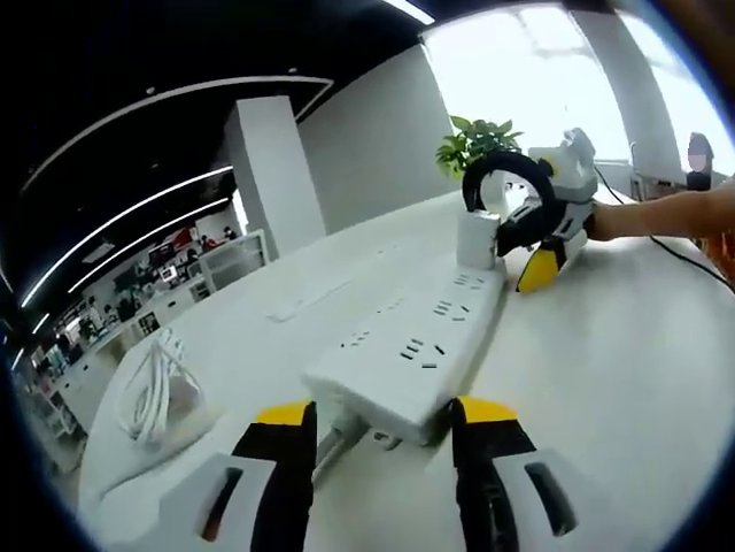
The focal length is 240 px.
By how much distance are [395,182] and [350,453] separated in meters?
2.795

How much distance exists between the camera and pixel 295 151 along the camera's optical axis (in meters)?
2.429

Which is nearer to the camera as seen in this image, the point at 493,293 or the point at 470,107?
the point at 493,293

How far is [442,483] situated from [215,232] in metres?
5.790

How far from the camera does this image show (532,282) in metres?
0.200

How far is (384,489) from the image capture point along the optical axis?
0.085 metres

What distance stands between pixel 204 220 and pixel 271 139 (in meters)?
3.275

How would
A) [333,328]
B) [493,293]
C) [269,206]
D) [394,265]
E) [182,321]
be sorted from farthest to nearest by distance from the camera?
[269,206], [182,321], [394,265], [333,328], [493,293]

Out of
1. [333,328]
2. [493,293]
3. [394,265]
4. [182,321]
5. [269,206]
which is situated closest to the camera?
[493,293]

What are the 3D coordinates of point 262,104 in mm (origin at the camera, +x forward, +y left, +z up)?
(1991, 1376, 2190)

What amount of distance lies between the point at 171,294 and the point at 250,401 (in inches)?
82.14

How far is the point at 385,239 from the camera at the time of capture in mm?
589

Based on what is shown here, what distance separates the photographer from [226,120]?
2.033 meters

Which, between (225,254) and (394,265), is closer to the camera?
(394,265)

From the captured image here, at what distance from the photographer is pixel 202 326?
38.5 centimetres

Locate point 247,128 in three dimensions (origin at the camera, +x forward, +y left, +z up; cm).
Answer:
(195.6, 145.7, 178.9)

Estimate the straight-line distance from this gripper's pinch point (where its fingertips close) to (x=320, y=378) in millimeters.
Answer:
30

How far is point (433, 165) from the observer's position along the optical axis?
7.247ft

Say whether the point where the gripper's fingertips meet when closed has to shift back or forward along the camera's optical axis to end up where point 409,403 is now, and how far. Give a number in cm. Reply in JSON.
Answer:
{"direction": "back", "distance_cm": 2.2}

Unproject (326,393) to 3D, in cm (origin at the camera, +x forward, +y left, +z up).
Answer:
(12.8, 3.0, -5.9)

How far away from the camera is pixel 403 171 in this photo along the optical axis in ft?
8.041

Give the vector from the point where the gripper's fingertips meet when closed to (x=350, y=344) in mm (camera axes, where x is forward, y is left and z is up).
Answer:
(26, 15, 16)

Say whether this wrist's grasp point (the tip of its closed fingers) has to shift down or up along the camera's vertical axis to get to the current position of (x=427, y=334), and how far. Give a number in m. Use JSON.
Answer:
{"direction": "up", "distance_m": 0.024}

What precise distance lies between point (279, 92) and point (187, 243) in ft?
12.069

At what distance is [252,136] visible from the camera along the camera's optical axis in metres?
2.019

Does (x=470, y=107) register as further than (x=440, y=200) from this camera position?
Yes

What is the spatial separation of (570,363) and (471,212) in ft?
0.495
